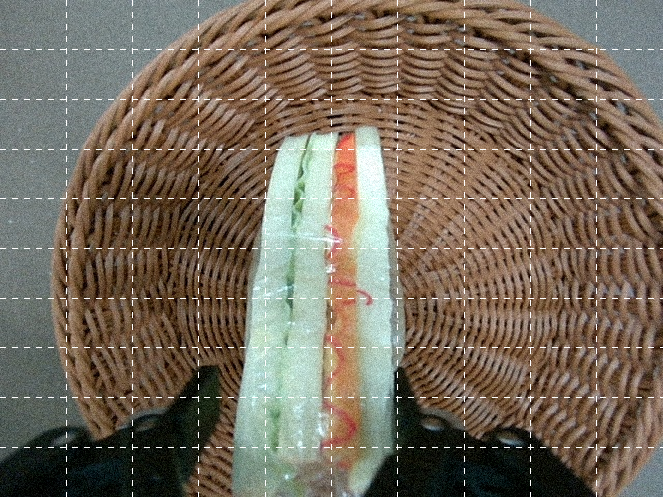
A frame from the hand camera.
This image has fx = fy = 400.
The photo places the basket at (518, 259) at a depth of 212 millimetres.
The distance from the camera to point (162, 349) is 227 millimetres.
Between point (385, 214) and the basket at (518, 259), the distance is 95 millimetres.
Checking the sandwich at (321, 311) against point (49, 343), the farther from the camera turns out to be point (49, 343).
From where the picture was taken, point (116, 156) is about 171 millimetres away.
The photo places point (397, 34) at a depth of 167 millimetres.
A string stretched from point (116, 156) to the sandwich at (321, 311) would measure 113 millimetres.
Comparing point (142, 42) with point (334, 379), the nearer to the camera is point (334, 379).
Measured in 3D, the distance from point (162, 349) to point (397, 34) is 200 millimetres.
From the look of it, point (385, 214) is 160 millimetres from the camera.
